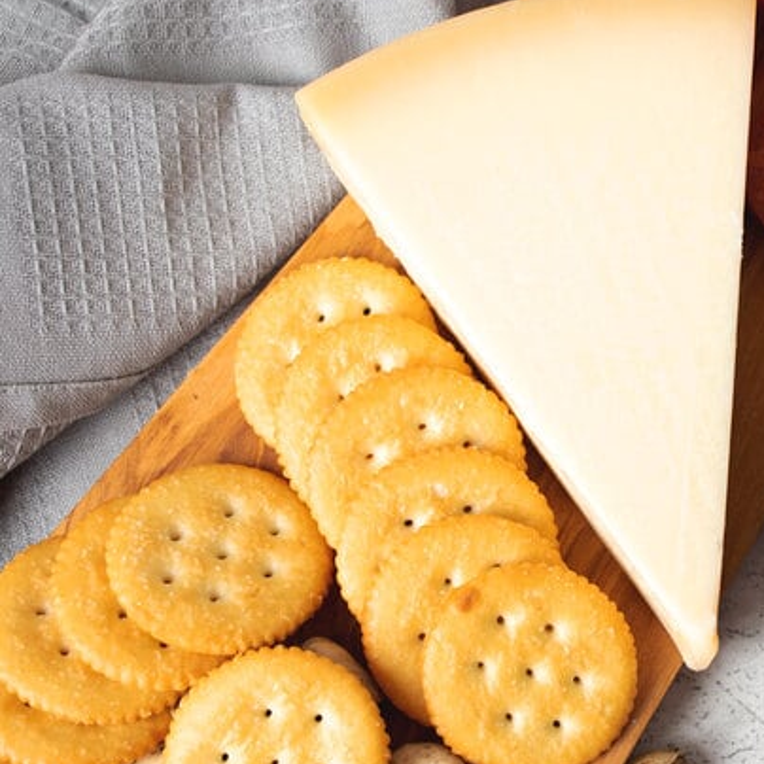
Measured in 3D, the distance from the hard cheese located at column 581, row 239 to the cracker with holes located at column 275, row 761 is 12.5 centimetres.
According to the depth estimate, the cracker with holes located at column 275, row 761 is 43.8 centimetres from the camera.
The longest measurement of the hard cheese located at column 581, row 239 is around 14.5 centimetres.
